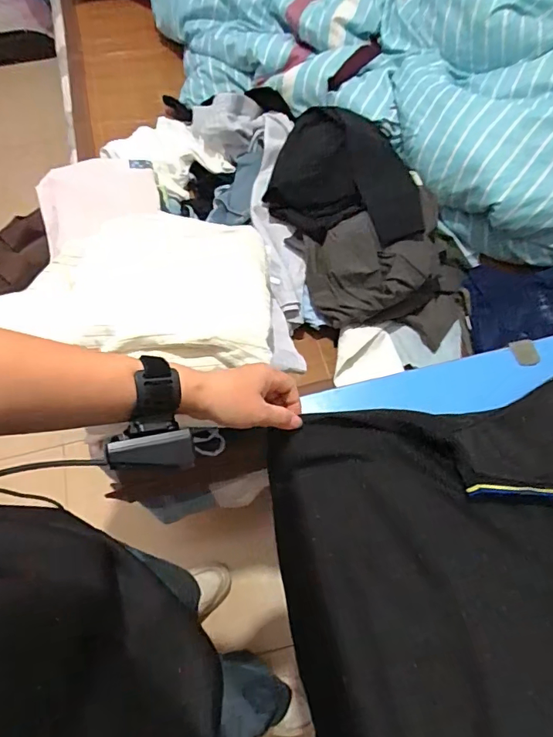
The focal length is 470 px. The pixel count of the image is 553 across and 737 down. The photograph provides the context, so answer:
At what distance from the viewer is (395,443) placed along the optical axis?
0.48m

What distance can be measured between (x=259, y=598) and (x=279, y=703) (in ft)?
0.72

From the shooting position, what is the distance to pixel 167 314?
0.64 meters

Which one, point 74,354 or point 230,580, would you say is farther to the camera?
point 230,580

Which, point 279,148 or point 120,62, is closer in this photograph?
point 279,148

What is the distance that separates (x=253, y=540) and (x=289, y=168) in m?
0.92

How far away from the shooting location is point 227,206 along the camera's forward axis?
1.02m

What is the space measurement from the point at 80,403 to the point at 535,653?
0.46 m

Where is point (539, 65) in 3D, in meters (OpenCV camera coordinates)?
(0.526, -0.607, 0.944)

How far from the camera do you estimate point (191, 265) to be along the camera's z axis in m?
0.65

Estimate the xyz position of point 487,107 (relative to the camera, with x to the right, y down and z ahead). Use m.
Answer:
(0.404, -0.498, 0.900)

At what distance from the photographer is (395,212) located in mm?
871

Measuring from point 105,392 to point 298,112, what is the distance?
98.7cm

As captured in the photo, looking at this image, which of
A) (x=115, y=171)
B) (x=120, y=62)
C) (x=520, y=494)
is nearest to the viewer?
(x=520, y=494)

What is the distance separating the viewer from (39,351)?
1.143ft

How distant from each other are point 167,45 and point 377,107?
30.18 inches

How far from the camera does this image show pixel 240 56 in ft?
3.97

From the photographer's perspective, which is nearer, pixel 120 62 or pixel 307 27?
pixel 307 27

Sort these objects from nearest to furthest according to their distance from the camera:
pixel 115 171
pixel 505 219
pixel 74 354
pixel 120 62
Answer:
1. pixel 74 354
2. pixel 505 219
3. pixel 115 171
4. pixel 120 62

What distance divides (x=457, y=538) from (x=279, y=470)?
0.19 meters

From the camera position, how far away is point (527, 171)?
0.85 metres

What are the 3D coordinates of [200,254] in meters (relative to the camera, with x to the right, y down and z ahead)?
(-0.106, -0.158, 0.651)

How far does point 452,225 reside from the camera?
99.8cm
